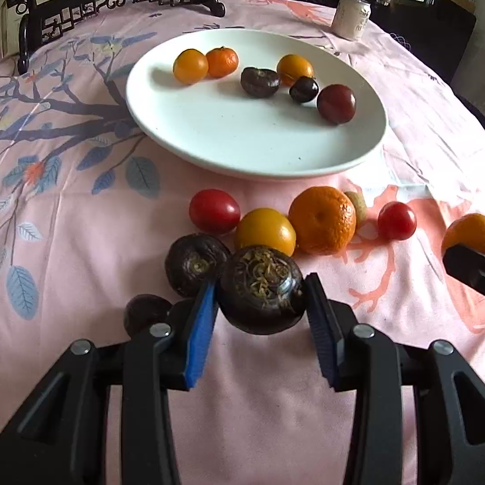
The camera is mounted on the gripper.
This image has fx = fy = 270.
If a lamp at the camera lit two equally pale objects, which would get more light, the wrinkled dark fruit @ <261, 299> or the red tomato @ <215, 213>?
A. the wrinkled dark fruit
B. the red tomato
A. the wrinkled dark fruit

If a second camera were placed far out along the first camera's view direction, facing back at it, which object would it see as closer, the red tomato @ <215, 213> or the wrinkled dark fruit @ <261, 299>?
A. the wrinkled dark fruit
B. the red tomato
B. the red tomato

